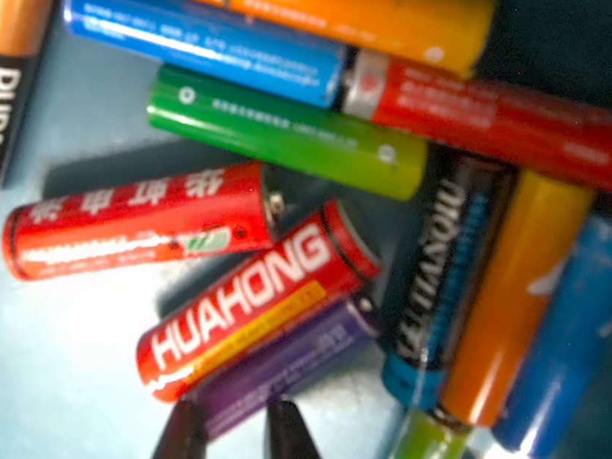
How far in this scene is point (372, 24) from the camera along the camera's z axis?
6.7cm

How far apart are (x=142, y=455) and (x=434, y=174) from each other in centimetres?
8.3

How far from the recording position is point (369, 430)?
109 mm

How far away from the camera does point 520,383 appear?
92mm

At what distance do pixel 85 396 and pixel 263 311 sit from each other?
0.166 feet

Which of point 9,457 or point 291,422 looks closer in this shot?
point 291,422

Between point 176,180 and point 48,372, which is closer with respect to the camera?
point 176,180

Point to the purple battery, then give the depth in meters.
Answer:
[289, 357], 0.088 meters

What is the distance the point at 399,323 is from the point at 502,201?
0.027 m

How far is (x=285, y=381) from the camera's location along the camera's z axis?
9.0cm

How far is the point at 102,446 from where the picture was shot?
0.112m

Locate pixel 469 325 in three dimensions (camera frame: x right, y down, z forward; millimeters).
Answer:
(25, 13, 89)

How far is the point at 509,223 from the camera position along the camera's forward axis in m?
0.082

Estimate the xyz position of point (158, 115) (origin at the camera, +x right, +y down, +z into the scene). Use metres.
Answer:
(-0.023, -0.016, 0.072)

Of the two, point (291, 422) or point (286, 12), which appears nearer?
point (286, 12)

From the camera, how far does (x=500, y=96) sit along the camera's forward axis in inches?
2.86

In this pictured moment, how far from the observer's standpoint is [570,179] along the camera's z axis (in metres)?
0.077

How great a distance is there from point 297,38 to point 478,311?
49mm
